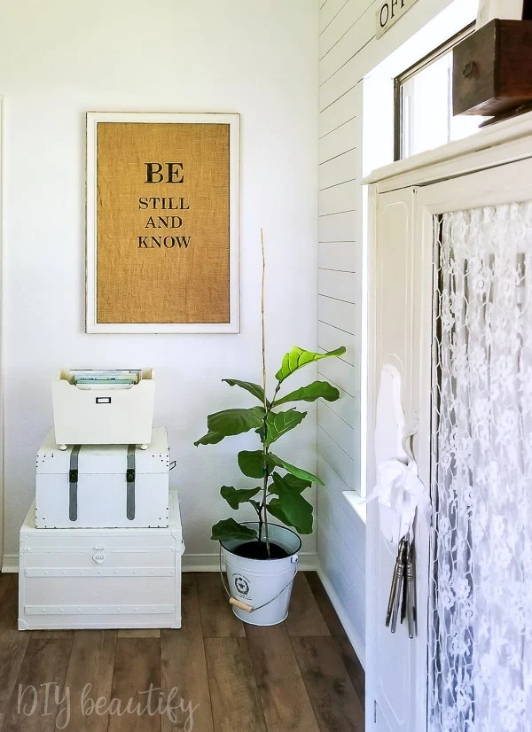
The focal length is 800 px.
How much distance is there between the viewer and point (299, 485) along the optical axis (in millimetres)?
3180

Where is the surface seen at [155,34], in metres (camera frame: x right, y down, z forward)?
(-0.47, -1.43, 3.46)

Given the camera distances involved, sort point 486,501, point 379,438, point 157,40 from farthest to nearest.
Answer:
point 157,40 → point 379,438 → point 486,501

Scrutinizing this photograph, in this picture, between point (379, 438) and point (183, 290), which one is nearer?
point (379, 438)

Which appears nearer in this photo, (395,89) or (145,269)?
(395,89)

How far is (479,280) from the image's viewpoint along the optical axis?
1092mm

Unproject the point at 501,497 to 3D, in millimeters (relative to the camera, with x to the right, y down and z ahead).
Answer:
(305, 170, 1042)

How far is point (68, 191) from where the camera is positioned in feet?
11.4

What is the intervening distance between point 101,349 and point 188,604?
1154 mm

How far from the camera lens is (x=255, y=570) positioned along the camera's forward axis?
3.06 metres

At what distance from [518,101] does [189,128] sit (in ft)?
8.57

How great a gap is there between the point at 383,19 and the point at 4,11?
178 cm

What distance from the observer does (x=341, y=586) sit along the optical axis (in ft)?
10.4

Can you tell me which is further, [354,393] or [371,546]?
[354,393]

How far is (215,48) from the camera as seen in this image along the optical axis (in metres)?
3.48

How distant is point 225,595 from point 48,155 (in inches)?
79.7

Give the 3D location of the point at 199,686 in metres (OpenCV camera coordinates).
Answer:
(-0.21, 1.04, 2.62)

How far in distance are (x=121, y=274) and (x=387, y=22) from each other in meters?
1.58

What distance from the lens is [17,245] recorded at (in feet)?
11.4

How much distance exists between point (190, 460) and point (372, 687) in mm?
2171

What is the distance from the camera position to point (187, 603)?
10.9 feet

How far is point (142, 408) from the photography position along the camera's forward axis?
10.1 feet

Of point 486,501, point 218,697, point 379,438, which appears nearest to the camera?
point 486,501
